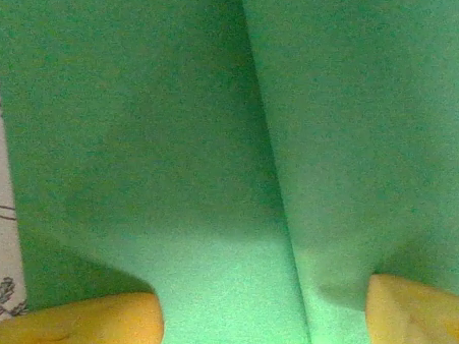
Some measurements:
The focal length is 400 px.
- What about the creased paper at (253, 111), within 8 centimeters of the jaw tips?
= yep
